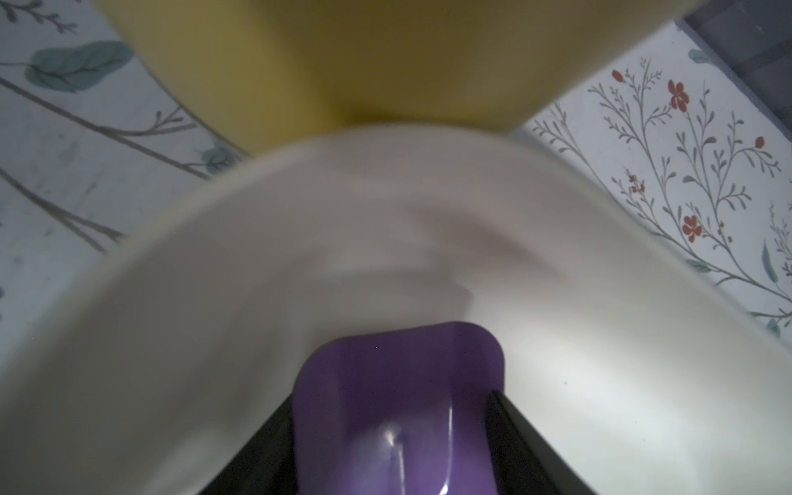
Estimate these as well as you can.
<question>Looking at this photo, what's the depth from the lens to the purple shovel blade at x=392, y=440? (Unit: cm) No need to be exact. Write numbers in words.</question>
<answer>seven centimetres</answer>
